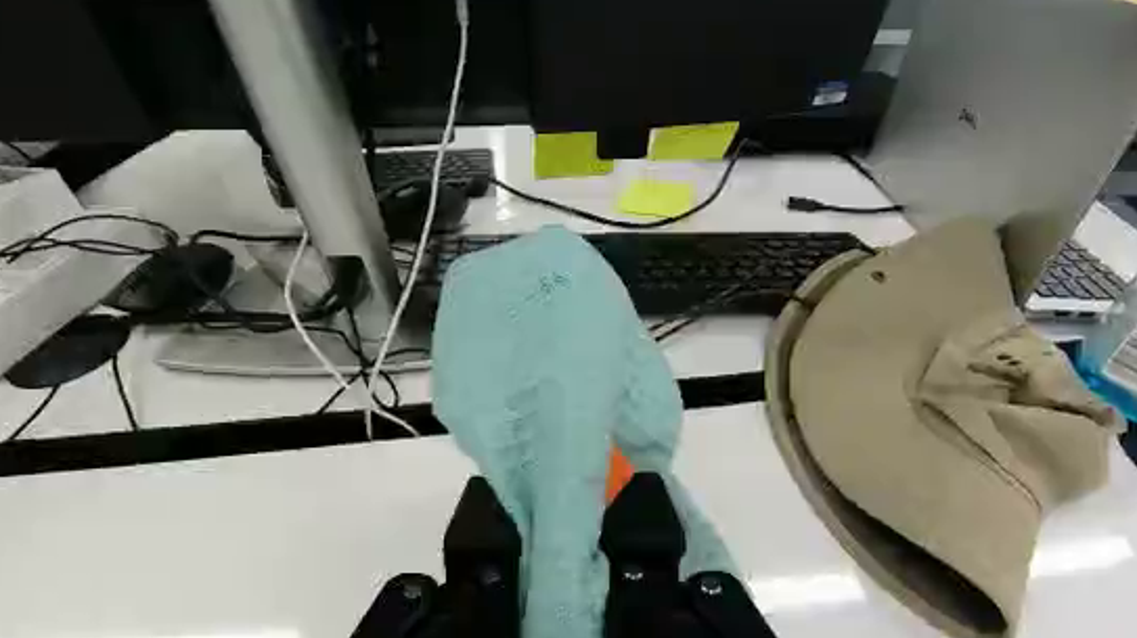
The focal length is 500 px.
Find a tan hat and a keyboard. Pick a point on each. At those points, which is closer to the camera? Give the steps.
Tan hat: at (937, 427), depth ≈ 31.7 cm
Keyboard: at (675, 272), depth ≈ 42.9 cm
Comparison: 31.7 < 42.9
Closer to the camera: tan hat
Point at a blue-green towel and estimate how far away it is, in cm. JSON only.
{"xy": [553, 375], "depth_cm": 12.4}
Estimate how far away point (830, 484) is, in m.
0.316
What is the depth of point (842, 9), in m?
0.352
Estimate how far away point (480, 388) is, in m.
0.133
